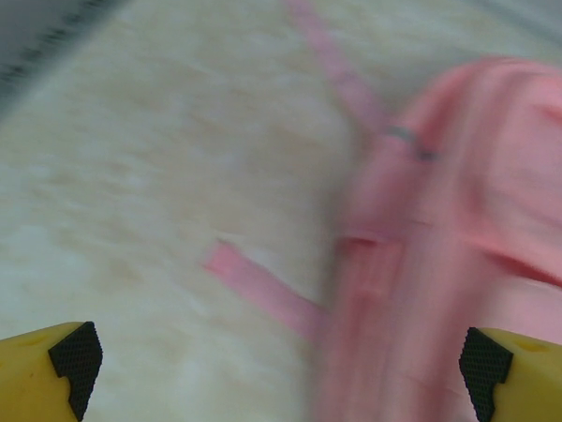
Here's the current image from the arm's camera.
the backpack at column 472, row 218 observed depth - 24 cm
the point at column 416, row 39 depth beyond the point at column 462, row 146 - 13 cm
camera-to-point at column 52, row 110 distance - 31 cm
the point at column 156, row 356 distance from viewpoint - 25 cm
